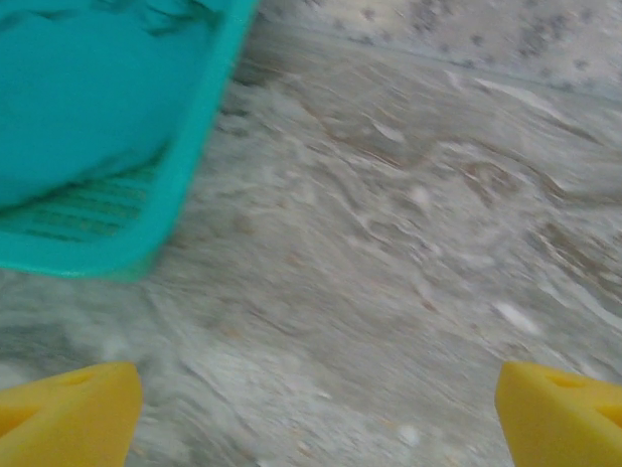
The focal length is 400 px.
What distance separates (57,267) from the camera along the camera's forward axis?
13.6 cm

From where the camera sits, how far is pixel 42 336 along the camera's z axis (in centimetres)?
22.1

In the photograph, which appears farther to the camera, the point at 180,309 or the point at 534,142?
the point at 534,142

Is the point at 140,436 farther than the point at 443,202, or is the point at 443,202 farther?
the point at 443,202

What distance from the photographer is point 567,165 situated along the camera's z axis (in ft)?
1.164

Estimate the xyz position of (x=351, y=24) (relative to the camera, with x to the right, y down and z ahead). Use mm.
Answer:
(42, -216, 408)

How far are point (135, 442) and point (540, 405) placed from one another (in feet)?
0.659

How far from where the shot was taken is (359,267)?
27.3 centimetres

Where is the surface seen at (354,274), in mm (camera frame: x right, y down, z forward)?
(30, 28, 269)

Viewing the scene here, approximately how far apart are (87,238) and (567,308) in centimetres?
33.2

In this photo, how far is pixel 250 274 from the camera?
0.846 feet

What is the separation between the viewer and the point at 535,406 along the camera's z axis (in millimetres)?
78

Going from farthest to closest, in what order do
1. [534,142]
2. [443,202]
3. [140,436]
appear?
[534,142]
[443,202]
[140,436]

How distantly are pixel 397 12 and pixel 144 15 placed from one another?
237 millimetres

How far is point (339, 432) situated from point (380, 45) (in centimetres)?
36.0

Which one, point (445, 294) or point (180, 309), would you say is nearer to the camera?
point (180, 309)

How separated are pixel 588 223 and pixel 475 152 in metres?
0.109

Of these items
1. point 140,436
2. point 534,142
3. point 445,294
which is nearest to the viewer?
point 140,436

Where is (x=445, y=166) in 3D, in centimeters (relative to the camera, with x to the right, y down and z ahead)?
(11.3, -5.6, 33.2)

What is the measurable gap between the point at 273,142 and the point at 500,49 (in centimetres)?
27.5

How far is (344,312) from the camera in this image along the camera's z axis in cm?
25.5

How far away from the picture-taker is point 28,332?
0.221 m

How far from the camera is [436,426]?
229 millimetres
